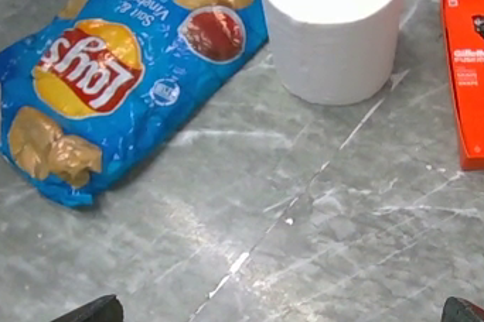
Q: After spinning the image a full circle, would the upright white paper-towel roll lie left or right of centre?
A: right
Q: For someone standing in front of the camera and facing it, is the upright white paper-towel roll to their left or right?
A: left
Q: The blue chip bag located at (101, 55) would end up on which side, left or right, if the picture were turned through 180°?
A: right
